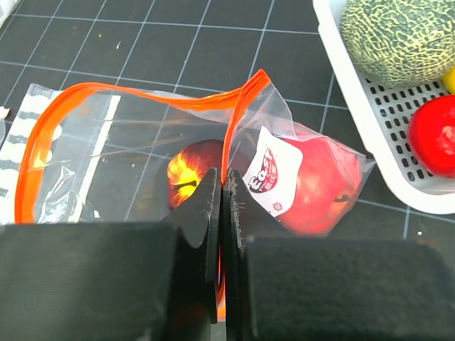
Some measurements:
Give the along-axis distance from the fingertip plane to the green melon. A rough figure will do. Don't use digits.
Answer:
seven inches
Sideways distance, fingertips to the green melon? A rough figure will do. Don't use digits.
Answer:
six inches right
